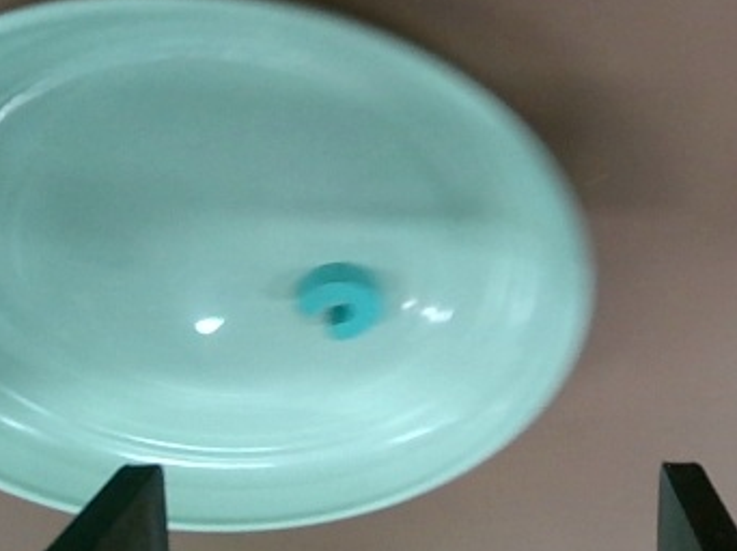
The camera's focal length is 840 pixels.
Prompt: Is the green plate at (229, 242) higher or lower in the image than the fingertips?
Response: higher

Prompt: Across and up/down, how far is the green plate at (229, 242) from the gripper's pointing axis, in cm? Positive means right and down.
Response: [-5.5, -3.6]

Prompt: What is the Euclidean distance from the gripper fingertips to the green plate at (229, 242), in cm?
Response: 9.4

